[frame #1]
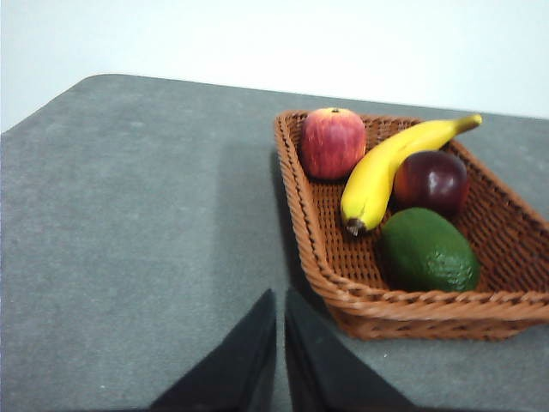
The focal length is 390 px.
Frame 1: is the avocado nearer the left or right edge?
right
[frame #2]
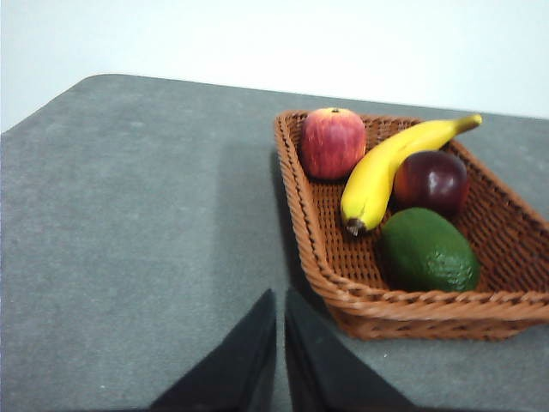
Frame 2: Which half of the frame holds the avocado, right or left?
right
